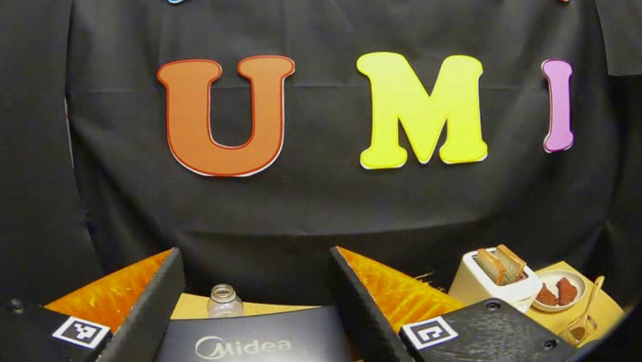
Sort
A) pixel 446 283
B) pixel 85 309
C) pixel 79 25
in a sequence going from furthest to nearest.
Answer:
pixel 446 283 → pixel 79 25 → pixel 85 309

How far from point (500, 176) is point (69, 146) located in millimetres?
1106

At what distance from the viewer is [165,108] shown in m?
0.60

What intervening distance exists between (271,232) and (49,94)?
657 millimetres

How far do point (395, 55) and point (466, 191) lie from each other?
1.366 ft

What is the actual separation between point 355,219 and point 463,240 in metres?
0.33

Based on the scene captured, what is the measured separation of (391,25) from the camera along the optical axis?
607 mm

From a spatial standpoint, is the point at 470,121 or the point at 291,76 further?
the point at 470,121

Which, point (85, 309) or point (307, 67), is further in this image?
point (307, 67)

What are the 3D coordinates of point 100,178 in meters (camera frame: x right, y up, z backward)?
(-0.547, -0.015, -0.609)

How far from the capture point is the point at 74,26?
46.3 centimetres

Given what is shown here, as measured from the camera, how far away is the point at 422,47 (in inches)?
24.71

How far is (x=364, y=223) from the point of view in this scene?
27.50 inches

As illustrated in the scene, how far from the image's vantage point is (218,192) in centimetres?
65.1

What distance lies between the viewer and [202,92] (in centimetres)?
59.5

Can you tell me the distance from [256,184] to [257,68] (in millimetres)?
294

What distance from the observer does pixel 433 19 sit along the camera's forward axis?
23.90 inches

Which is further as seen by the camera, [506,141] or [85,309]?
[506,141]

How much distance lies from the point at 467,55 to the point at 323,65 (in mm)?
385

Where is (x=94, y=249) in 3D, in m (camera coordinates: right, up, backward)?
(-0.589, -0.245, -0.623)

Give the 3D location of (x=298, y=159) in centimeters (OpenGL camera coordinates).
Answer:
(-5.0, 5.3, -65.4)

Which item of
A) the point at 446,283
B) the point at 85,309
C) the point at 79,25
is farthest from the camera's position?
the point at 446,283

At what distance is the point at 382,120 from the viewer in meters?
0.66
